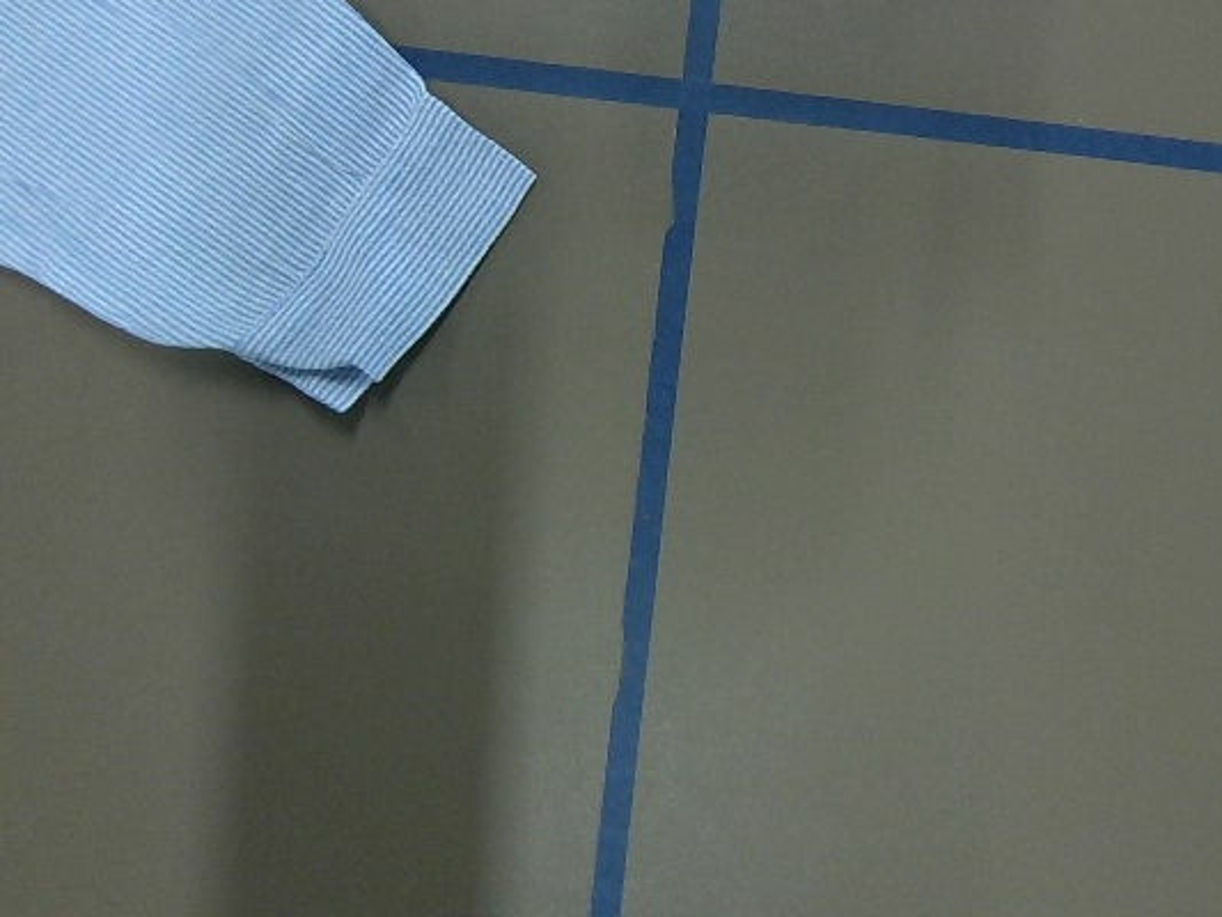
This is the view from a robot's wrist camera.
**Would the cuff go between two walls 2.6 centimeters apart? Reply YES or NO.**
NO

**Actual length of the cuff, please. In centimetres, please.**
10.0 centimeters

